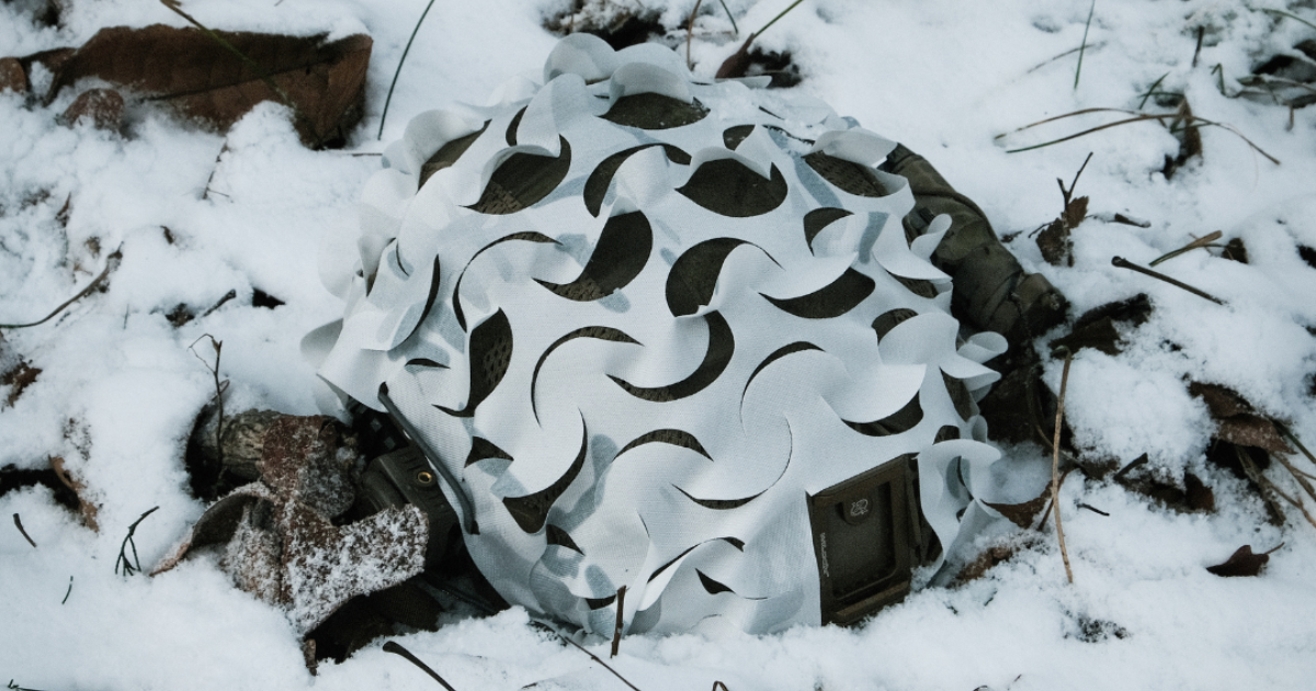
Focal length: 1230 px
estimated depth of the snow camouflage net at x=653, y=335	18.1 inches
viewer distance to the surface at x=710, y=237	18.7 inches
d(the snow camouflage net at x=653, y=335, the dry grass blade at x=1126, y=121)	12.7 inches
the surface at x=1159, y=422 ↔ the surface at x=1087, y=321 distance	2.3 inches
